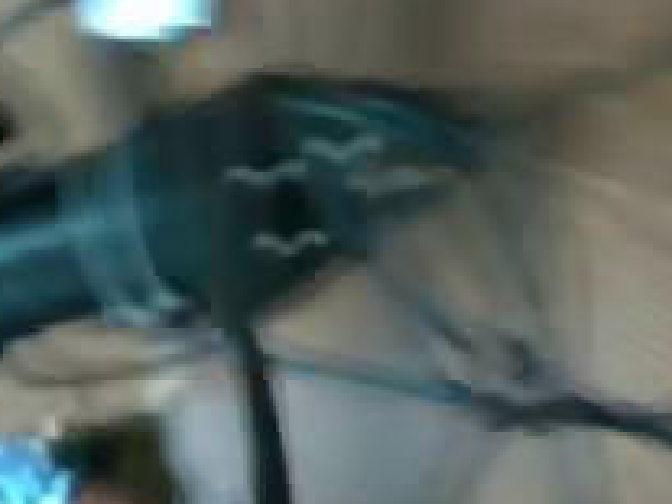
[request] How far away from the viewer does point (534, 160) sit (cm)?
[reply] 35.4 cm
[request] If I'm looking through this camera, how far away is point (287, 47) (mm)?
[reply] 550 mm
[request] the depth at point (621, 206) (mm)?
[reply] 316 mm
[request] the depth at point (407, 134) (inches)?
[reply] 12.1 in
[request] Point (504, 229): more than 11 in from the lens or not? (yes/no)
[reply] yes
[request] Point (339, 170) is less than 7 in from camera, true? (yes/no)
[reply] no
